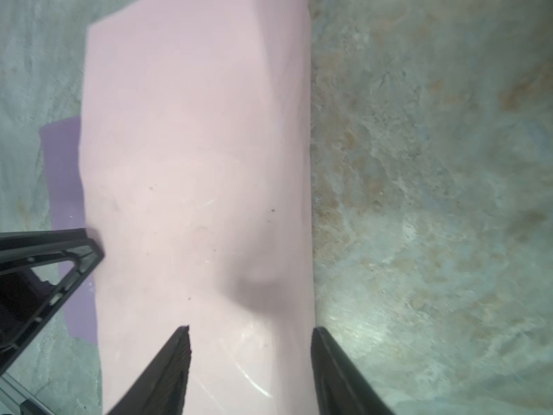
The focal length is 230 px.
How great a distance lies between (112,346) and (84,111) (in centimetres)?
14.6

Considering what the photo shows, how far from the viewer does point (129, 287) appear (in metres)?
0.14

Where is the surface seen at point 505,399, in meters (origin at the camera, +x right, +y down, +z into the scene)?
(0.129, 0.102, 0.148)

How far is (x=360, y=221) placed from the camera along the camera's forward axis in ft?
0.53

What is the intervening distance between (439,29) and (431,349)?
17.5cm

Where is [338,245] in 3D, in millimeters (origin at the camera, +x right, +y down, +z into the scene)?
(42, 25, 168)

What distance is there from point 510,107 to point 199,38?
0.534ft

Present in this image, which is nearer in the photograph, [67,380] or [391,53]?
[391,53]

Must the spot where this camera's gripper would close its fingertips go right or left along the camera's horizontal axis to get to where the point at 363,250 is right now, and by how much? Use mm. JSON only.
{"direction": "right", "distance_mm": 69}

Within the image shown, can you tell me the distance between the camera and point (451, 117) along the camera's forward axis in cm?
14.1

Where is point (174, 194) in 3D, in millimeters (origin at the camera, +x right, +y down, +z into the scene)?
(-55, -7, 119)

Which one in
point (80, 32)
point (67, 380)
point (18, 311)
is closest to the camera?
point (18, 311)

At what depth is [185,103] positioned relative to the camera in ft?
0.38

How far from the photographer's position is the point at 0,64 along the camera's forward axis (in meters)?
0.29

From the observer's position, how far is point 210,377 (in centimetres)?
13.3

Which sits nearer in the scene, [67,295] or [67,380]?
[67,295]

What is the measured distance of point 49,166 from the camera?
275 millimetres

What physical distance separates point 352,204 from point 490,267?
0.256ft

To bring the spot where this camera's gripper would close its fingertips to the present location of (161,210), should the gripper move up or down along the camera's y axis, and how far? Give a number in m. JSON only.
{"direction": "up", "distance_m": 0.049}

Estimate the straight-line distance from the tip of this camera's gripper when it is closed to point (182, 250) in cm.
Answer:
5.8

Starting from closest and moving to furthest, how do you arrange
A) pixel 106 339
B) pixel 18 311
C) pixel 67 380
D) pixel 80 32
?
pixel 18 311 → pixel 106 339 → pixel 80 32 → pixel 67 380

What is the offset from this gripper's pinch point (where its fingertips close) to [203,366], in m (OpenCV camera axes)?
(-0.032, 0.037, 0.039)

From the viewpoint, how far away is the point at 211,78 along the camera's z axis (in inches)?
4.60

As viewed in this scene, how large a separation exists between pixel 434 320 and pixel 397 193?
0.249 feet

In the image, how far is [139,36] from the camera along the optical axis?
0.392 ft

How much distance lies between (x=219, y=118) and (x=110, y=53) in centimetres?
7.9

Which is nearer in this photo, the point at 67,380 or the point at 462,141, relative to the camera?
the point at 462,141
